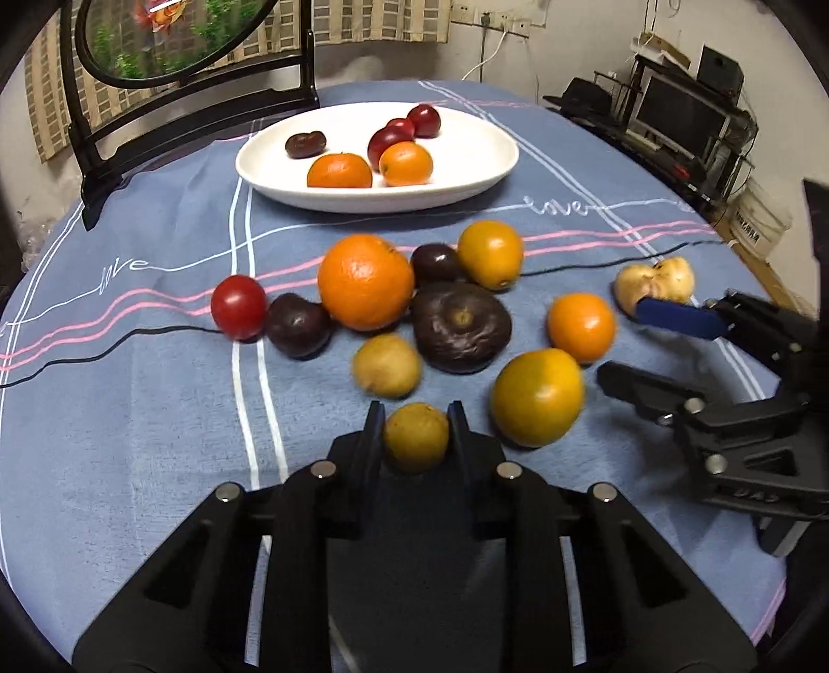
<question>Work out the camera-relative left/right, up/down and forward/back move that takes the large dark fruit located at x=461, y=325 to the spot where the white plate located at x=473, y=152 is. Report lengths in inches.</question>
<answer>1.5 right; 6.9 up; 5.6 forward</answer>
<question>Would you say the large dark fruit located at x=461, y=325 is narrower than 3 in? True or false?</question>
<answer>True.</answer>
